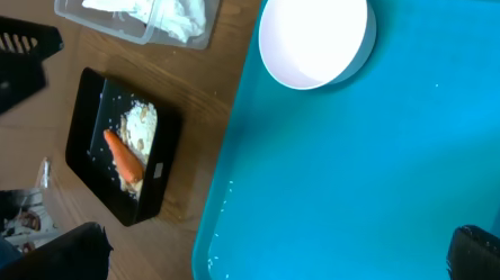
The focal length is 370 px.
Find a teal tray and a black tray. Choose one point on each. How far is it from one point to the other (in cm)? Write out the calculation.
Teal tray: pixel (390, 156), depth ≈ 32.6 cm
Black tray: pixel (99, 109), depth ≈ 68.2 cm
Offset in the image plane ≈ 43.7 cm
Depth offset = 68.2 − 32.6 = 35.6 cm
Distance = √(offset in the image plane² + depth offset²) = √(43.7² + 35.6²) = 56.4 cm
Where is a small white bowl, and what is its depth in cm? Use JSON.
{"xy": [318, 25], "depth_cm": 36.8}
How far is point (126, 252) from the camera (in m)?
0.592
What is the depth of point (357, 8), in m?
0.334
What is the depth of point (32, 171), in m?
0.817
